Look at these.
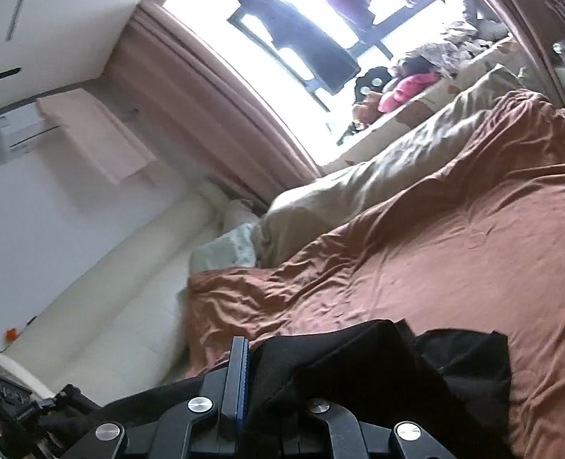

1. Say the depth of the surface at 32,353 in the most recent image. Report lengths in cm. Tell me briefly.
It's roughly 89 cm from the lens.
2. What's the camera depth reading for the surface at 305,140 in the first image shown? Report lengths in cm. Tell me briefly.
193 cm or so.
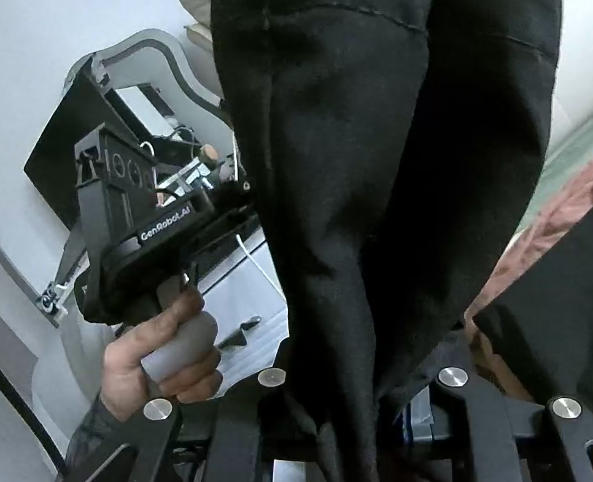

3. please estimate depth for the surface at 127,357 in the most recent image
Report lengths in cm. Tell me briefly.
Estimated at 20 cm.
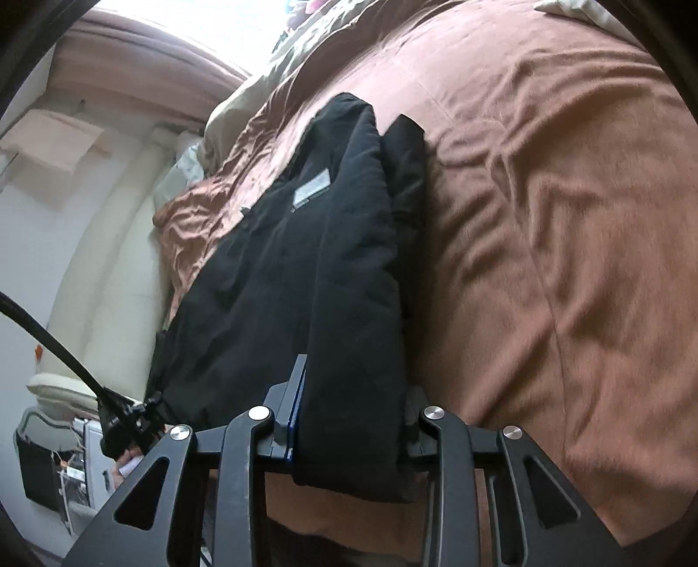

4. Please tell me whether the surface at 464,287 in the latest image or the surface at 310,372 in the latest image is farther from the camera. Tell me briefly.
The surface at 464,287 in the latest image is the more distant one.
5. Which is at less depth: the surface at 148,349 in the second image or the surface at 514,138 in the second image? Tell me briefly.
The surface at 514,138 in the second image, by the look of it.
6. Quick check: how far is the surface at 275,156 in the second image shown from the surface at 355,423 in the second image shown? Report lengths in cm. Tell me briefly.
Roughly 6 cm in a straight line.
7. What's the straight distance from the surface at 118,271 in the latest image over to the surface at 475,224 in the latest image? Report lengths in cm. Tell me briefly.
Just about 146 cm.
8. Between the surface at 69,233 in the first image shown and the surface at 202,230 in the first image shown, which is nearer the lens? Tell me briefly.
Looks like the surface at 69,233 in the first image shown.
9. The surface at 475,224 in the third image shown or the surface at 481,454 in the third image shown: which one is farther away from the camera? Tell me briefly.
The surface at 475,224 in the third image shown is farther.
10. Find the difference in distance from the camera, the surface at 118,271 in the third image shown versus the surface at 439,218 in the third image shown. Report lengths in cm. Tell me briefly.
By about 83 cm.
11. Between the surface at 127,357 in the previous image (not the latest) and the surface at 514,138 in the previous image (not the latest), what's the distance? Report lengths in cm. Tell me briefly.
Roughly 22 cm.
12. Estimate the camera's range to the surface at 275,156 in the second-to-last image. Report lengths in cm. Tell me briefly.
Around 7 cm.
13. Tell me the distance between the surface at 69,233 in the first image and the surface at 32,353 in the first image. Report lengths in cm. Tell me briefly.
It comes to 69 cm.
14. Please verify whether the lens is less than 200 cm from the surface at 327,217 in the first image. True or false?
true
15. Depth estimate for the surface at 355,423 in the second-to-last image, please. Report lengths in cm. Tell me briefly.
Roughly 8 cm from the viewpoint.
